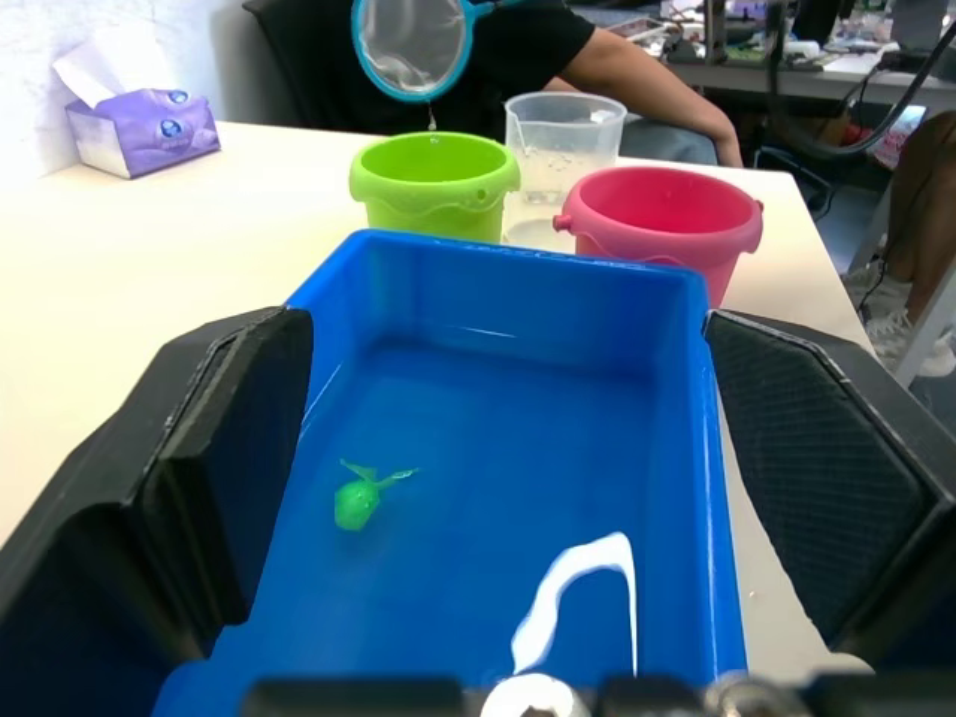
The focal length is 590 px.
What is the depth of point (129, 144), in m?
0.603
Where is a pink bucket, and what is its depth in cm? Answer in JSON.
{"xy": [655, 215], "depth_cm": 39.7}
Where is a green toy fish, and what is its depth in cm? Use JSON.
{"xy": [356, 499], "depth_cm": 24.4}
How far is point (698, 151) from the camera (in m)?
0.897
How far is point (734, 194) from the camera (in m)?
0.360
